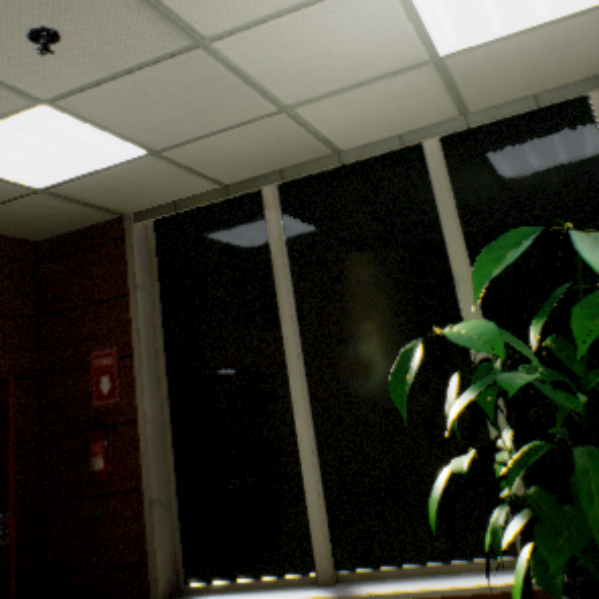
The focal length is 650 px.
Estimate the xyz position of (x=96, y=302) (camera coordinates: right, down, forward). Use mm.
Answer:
(-1727, -37, 5712)

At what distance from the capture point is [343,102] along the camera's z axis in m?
3.99

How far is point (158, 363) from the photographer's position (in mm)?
5601

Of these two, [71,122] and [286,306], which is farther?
[286,306]

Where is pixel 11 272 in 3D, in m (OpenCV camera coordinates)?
(-2.47, -0.30, 5.73)

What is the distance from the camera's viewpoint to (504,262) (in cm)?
341

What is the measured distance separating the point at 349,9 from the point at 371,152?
1.90 m

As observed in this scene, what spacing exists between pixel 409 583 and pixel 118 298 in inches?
121

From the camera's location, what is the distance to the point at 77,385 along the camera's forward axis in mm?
5715

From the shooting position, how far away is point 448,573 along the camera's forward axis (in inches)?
181

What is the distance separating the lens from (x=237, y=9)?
2813mm

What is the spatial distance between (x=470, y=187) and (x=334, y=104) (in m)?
1.29

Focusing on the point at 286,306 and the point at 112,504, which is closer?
the point at 286,306

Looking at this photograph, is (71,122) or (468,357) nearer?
(71,122)

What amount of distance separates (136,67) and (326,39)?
101cm

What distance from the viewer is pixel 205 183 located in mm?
5124

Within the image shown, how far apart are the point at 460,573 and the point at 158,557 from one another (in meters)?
2.20

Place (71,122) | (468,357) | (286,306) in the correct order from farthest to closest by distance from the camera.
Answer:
(286,306) → (468,357) → (71,122)

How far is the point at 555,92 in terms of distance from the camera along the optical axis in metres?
4.26

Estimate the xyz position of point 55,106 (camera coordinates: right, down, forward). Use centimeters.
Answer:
(-136, -110, 353)

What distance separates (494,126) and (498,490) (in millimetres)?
2491

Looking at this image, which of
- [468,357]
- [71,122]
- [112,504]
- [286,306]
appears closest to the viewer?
[71,122]

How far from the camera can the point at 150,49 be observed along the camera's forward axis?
3057 mm
